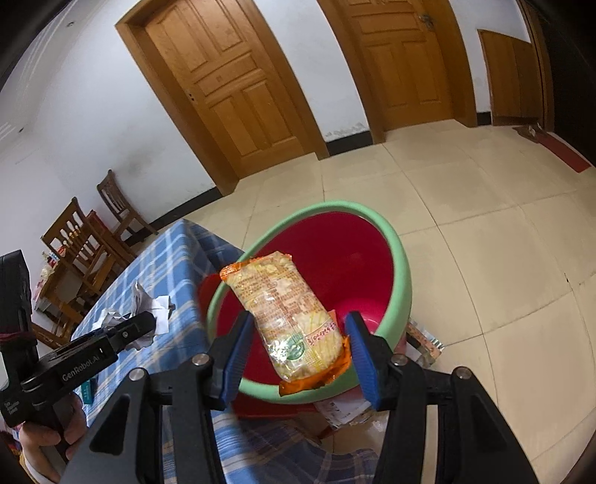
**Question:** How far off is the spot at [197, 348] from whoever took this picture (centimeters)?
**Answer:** 20.2 cm.

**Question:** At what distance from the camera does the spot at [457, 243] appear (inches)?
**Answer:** Around 29.1 in.

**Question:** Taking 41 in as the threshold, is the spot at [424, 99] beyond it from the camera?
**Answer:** Yes

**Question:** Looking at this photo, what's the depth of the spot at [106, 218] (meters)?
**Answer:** That's 1.996 m.

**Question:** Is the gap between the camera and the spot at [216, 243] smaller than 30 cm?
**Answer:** No

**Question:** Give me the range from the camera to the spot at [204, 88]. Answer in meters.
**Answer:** It's roughly 1.342 m from the lens.

